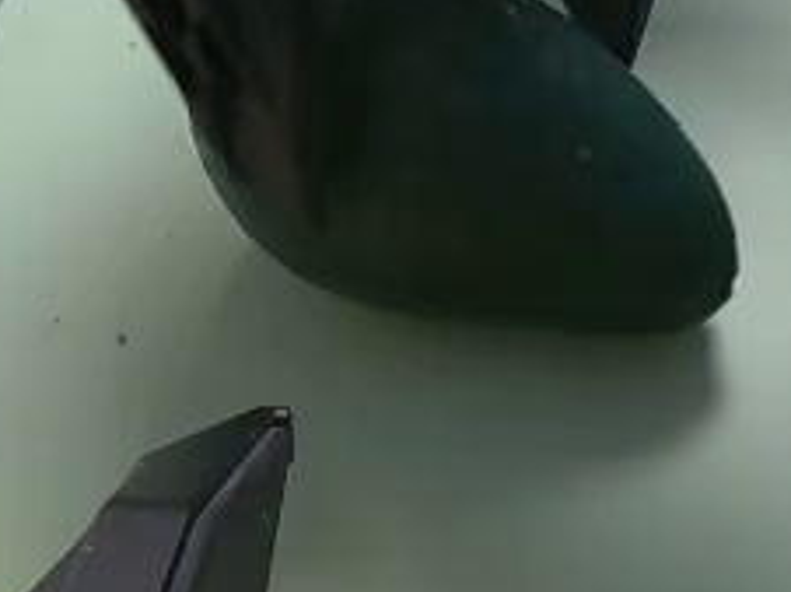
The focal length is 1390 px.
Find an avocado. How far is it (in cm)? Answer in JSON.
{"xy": [505, 180], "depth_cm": 21.2}
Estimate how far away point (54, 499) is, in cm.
23.9
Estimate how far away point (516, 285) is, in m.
0.23
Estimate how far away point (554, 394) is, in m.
0.24
